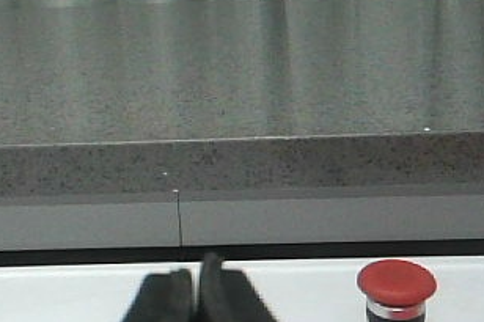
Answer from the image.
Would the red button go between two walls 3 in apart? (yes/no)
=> yes
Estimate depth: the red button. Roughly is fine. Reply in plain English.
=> Approximately 15 in.
